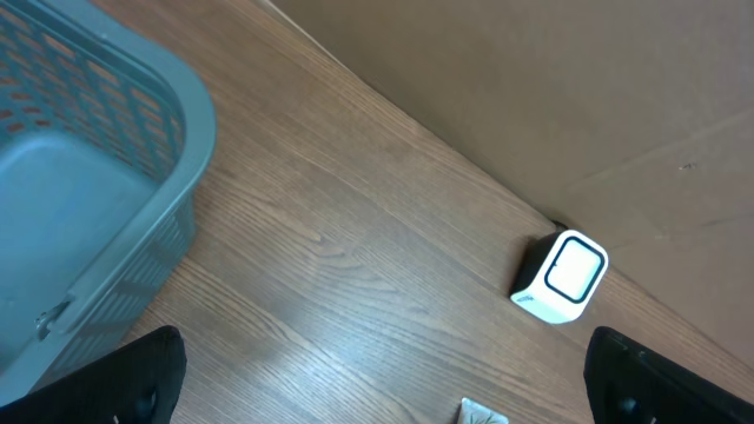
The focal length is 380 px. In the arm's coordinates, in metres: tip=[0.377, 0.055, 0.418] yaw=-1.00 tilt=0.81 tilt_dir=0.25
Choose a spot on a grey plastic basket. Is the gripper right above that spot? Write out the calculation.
Grey plastic basket: at (103, 98)
Going straight down, the gripper lands at: (270, 335)
Error right in the image ≈ -0.169 m
Error up in the image ≈ 0.194 m
Image right, in the arm's axes = (cos(yaw), sin(yaw)) = (cos(-1.00), sin(-1.00)) = (0.540, -0.841)
Image up, in the arm's axes = (-sin(yaw), cos(yaw)) = (0.841, 0.540)
Move = error right × image right + error up × image up = -0.169 × (0.540, -0.841) + 0.194 × (0.841, 0.540) = (0.072, 0.247) m
Goal = tip + move = (0.377, 0.055) + (0.072, 0.247) = (0.449, 0.302) m
Length of the move = √(0.072² + 0.247²) = 0.257 m
Lined up (within 0.02 m)? 0.257 ≥ 0.02, so no
